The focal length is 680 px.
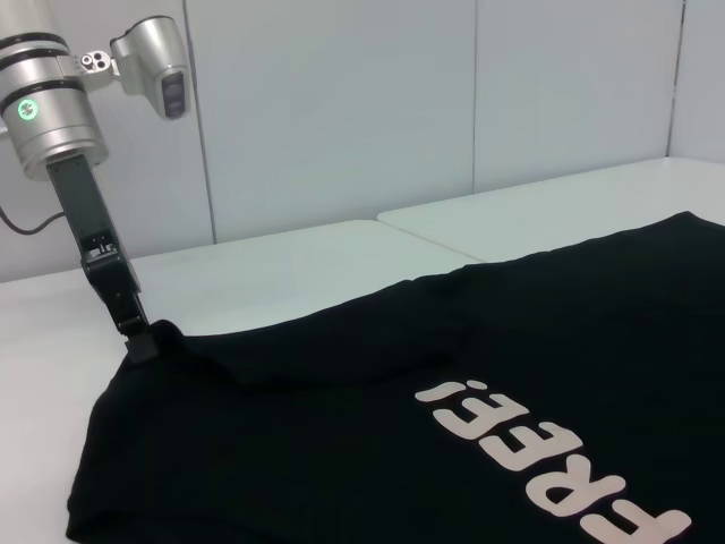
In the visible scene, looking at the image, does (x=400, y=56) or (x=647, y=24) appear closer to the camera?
(x=400, y=56)

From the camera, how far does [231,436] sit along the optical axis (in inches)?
16.28

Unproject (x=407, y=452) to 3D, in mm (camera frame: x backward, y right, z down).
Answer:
(-393, 21, 102)

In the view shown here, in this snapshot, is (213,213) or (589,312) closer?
(589,312)

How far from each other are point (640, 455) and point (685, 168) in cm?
86.4

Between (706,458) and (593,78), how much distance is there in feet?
2.672

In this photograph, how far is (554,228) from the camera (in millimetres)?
825

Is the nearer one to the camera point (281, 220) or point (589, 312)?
point (589, 312)

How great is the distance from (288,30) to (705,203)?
0.575 metres

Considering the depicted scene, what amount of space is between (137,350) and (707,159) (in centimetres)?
100.0

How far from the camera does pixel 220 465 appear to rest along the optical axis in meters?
0.388

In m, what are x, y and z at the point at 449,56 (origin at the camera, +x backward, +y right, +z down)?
(-0.927, 0.107, -0.292)

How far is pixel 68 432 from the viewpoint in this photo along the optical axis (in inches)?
17.49

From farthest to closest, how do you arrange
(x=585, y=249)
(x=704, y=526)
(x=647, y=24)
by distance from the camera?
1. (x=647, y=24)
2. (x=585, y=249)
3. (x=704, y=526)

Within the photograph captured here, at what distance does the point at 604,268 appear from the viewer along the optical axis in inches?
26.77

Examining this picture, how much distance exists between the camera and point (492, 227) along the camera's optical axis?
0.844m

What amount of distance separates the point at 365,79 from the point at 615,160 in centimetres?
50.1

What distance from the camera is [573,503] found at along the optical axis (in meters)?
0.345

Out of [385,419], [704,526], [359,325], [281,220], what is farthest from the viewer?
[281,220]

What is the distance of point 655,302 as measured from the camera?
23.26 inches

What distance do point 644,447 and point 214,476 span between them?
23.9 cm

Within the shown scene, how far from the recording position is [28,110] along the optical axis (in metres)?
0.488

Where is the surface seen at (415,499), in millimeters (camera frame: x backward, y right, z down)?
(-353, 23, 115)
